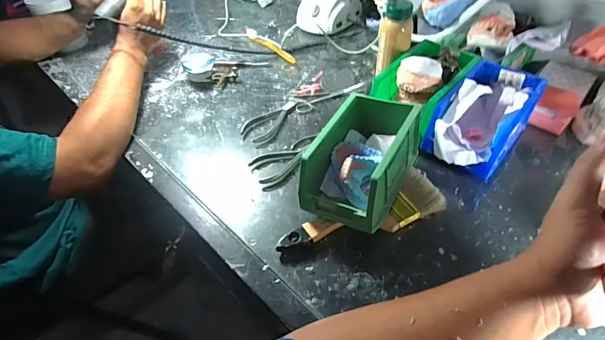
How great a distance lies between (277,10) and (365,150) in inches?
23.16

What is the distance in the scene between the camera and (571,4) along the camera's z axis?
597 mm

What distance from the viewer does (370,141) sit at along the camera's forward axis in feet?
1.68

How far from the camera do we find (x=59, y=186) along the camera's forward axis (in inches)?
19.93

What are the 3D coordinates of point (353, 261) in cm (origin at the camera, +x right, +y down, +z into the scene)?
(6.2, 11.2, 44.6)

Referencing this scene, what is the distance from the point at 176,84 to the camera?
71.0cm

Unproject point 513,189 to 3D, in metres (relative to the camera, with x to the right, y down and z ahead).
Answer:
(0.292, 0.028, 0.506)

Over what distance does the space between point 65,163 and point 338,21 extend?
1.955 feet

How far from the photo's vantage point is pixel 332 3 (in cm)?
78.0

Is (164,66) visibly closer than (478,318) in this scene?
No

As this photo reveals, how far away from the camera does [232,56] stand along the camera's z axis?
0.77 meters

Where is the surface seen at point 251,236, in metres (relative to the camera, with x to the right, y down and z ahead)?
(-0.067, 0.087, 0.478)

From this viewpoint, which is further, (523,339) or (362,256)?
(362,256)

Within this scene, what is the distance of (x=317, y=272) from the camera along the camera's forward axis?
43.8cm

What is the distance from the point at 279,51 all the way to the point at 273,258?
1.489 feet

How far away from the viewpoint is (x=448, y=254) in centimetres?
44.6

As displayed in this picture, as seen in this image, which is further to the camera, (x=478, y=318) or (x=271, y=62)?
(x=271, y=62)

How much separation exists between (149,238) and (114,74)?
0.39 m

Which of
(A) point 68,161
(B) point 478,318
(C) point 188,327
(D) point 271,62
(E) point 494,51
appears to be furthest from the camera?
(C) point 188,327

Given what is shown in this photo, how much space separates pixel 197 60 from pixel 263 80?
0.13 meters

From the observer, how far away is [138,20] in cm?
63.0

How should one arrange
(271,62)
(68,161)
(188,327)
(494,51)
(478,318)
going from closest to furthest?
(478,318), (68,161), (494,51), (271,62), (188,327)

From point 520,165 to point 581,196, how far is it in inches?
10.25
